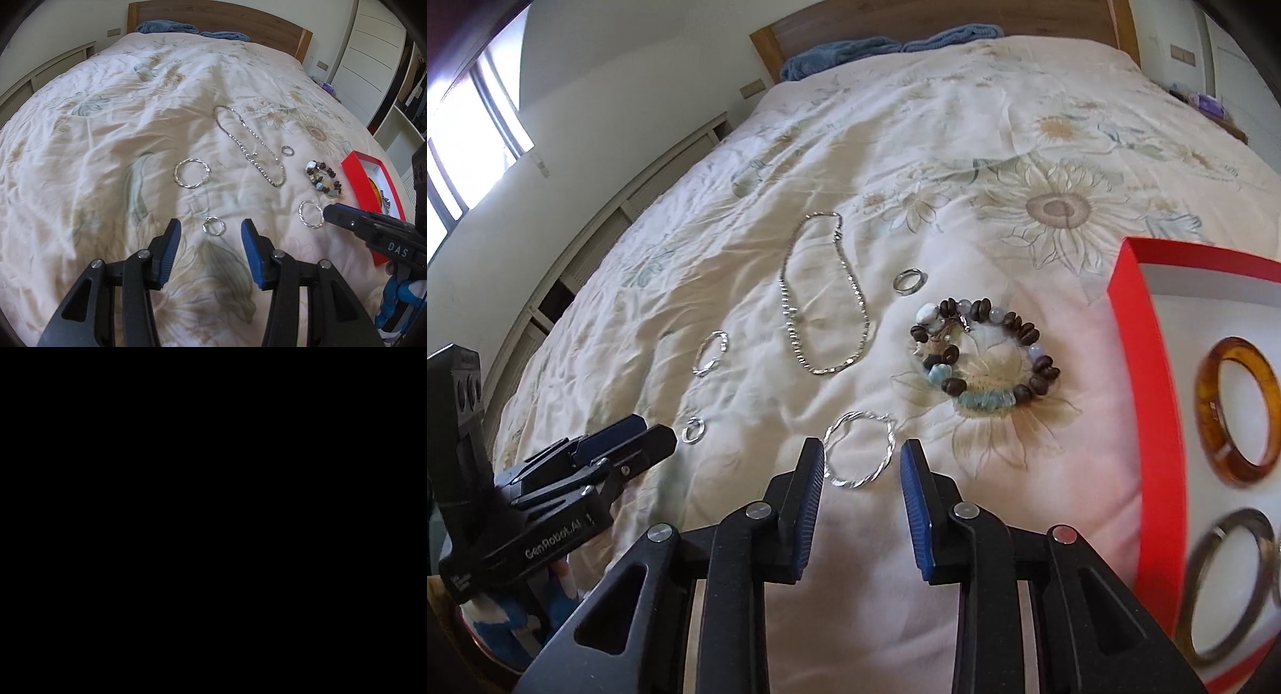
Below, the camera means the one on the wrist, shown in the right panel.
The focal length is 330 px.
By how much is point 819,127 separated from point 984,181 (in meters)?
0.485

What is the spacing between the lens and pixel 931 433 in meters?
0.145

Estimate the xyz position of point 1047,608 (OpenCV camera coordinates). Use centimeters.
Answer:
(3.9, 5.0, 4.6)

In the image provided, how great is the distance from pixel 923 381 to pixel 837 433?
1.99 inches

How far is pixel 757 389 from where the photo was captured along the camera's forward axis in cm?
19.5

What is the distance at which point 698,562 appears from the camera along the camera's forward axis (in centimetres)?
5.9

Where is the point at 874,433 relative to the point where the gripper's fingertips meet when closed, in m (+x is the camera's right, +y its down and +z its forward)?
(0.005, -0.003, 0.026)

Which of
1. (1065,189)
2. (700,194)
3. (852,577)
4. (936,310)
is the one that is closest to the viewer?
(852,577)

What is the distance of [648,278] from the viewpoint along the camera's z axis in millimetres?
339

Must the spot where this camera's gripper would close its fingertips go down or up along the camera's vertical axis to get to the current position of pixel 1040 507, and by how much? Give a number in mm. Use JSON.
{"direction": "down", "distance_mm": 22}

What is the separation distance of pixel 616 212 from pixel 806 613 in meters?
1.709

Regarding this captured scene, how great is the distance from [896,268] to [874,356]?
2.72 inches

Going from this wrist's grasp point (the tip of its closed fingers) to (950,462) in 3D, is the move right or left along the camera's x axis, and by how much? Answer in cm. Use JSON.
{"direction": "right", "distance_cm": 3.7}

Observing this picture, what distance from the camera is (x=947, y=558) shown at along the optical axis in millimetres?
65

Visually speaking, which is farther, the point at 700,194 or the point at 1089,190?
the point at 700,194

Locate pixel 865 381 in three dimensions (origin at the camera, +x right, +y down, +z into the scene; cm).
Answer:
(0.2, 1.0, 17.4)

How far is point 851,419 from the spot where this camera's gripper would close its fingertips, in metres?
0.037

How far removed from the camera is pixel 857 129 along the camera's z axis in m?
0.362

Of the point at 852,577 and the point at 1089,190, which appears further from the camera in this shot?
the point at 1089,190

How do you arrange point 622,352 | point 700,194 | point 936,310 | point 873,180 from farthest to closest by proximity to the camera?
point 700,194 → point 873,180 → point 622,352 → point 936,310

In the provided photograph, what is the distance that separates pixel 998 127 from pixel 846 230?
24.9 centimetres

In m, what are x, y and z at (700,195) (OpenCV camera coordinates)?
(-0.324, -0.336, 0.540)

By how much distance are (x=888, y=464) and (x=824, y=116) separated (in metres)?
0.750

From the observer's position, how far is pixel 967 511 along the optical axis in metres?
0.077

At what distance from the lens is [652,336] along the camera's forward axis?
0.252m

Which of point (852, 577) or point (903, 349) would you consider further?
point (903, 349)

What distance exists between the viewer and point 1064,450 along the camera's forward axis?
118 mm
